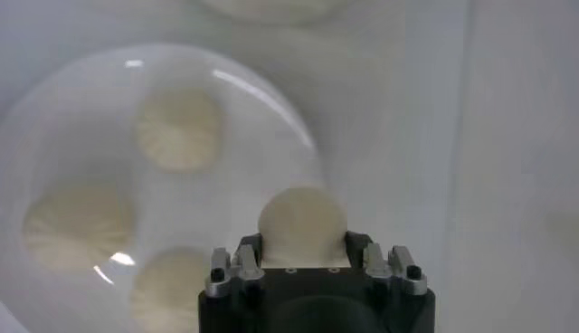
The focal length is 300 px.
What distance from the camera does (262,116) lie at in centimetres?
32.7

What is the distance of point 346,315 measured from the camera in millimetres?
128

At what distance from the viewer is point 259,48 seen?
337mm

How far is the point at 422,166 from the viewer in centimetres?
41.3

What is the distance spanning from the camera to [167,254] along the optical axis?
1.018ft

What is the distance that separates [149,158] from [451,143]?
39.6 cm

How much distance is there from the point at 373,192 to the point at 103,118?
0.32 m

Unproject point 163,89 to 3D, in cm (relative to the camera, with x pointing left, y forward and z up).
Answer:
(12.8, 29.5, 8.2)

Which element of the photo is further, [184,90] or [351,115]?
[351,115]

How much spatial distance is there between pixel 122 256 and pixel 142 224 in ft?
0.12

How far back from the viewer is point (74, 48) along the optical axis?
28.1cm

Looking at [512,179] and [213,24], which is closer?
[213,24]

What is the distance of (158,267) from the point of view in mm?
307

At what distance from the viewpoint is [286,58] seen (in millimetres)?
347

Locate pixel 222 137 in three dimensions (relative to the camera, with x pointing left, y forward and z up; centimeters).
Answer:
(7.5, 32.0, 3.7)

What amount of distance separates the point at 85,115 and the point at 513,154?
1.883 feet

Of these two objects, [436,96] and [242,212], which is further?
[436,96]
